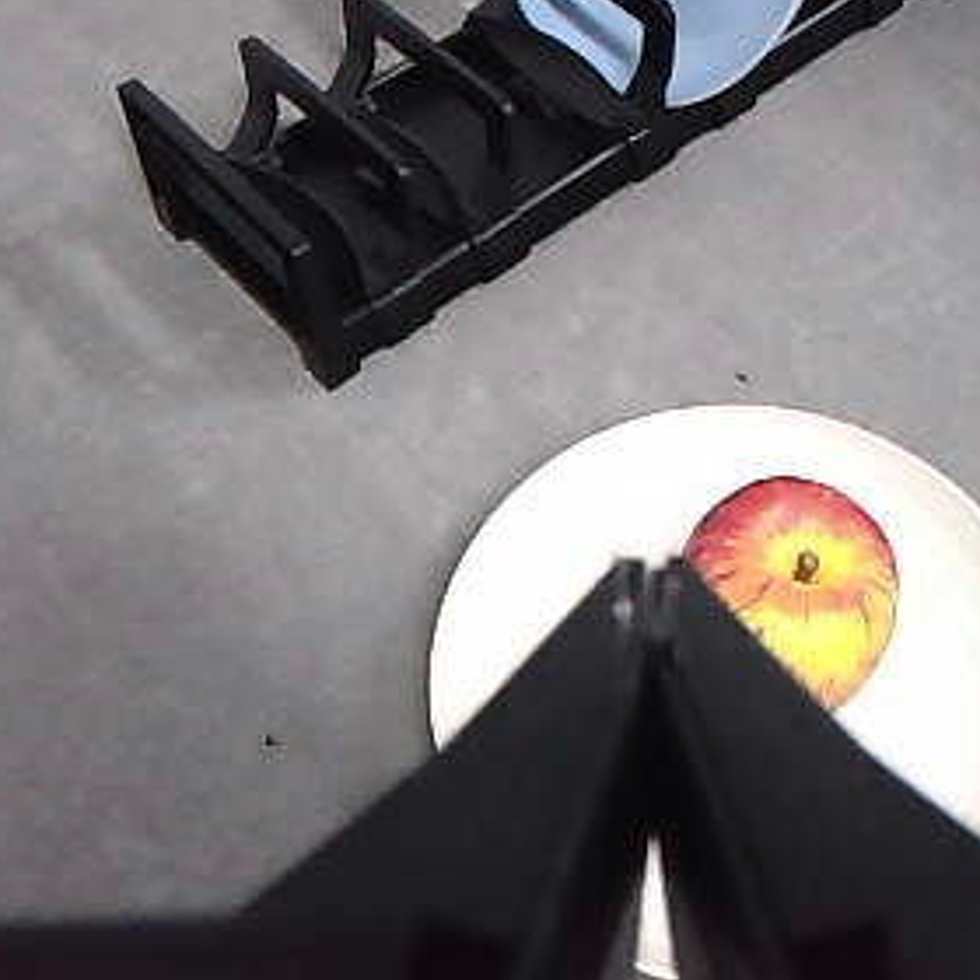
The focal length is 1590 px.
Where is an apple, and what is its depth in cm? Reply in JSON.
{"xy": [789, 551], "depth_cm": 50.2}
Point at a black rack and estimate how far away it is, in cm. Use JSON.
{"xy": [407, 183], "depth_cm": 60.0}
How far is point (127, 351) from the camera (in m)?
0.621
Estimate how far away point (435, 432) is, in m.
0.597
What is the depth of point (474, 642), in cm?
51.8
